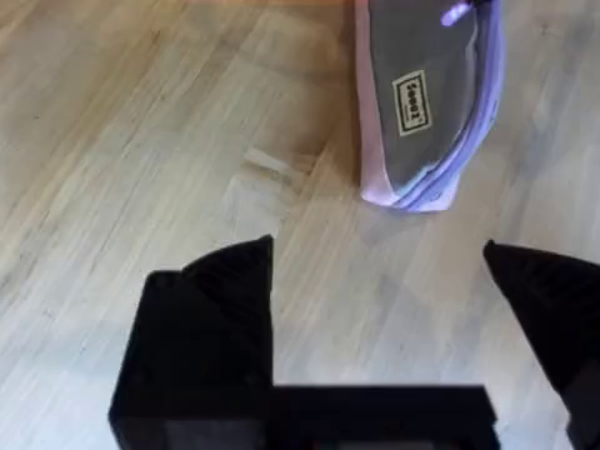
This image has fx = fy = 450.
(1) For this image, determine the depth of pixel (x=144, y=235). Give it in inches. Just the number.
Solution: 11.4
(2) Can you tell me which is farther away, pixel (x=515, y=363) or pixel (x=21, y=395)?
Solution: pixel (x=515, y=363)
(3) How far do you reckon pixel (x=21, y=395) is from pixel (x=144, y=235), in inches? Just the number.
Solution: 4.5
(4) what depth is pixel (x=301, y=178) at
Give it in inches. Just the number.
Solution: 12.8
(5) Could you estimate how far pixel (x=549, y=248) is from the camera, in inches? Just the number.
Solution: 13.9
